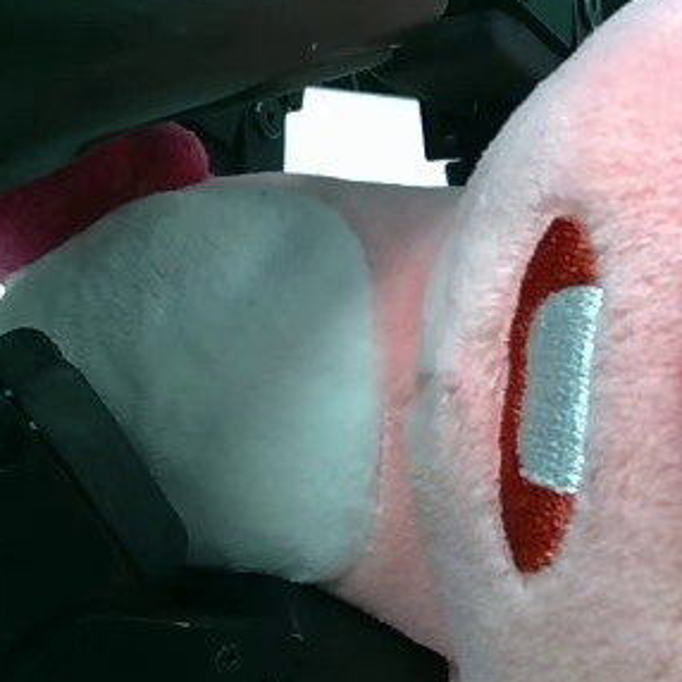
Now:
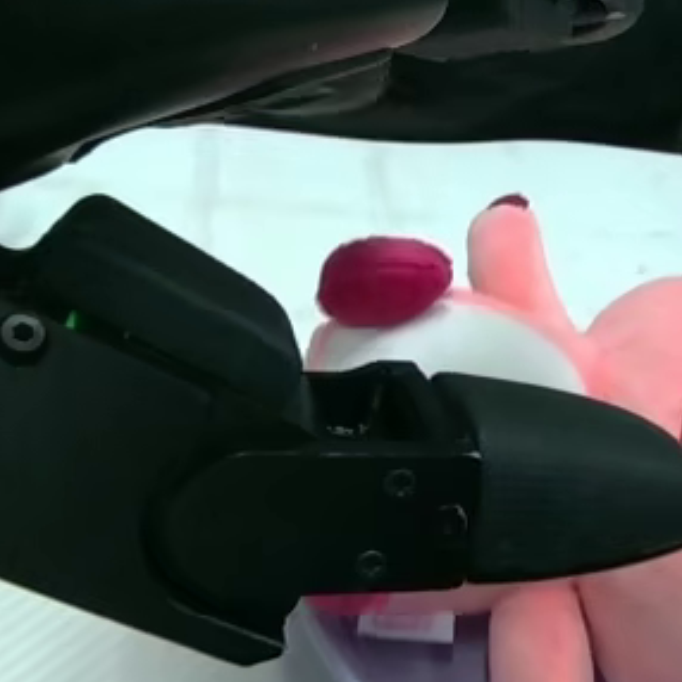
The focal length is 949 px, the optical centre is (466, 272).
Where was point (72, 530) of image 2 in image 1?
on the gripper
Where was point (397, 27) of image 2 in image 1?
on the gripper
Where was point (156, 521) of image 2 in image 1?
on the gripper
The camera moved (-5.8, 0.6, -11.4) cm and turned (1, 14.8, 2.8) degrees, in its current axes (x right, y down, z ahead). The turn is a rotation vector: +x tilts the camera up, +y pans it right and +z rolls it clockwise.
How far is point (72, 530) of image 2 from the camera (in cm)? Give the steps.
Same point in image 1: it moves with the camera, so can't triangulate
Depth ~ 8.9 cm
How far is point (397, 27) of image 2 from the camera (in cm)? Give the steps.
Same point in image 1: it moves with the camera, so can't triangulate
Depth ~ 8.6 cm
